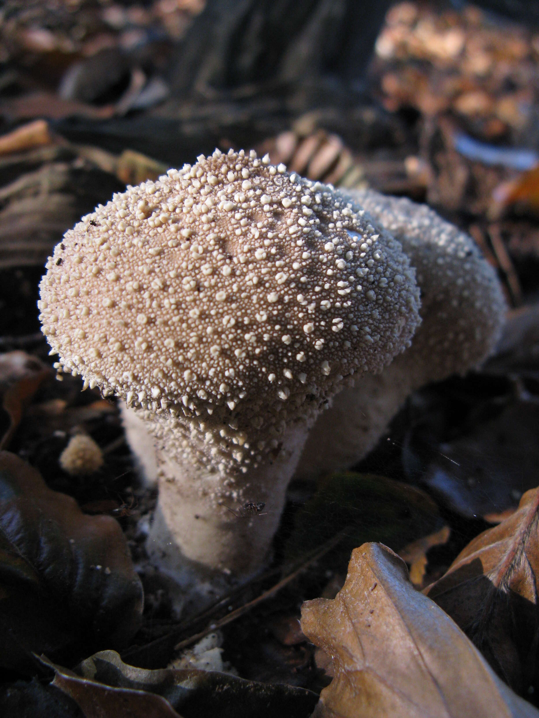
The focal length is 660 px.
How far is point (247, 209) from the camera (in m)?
0.075
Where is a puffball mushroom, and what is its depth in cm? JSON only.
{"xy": [226, 333], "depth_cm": 7.0}
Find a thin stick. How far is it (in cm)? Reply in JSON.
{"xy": [263, 595], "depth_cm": 9.4}
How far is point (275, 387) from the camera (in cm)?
7.3
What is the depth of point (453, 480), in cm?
10.1
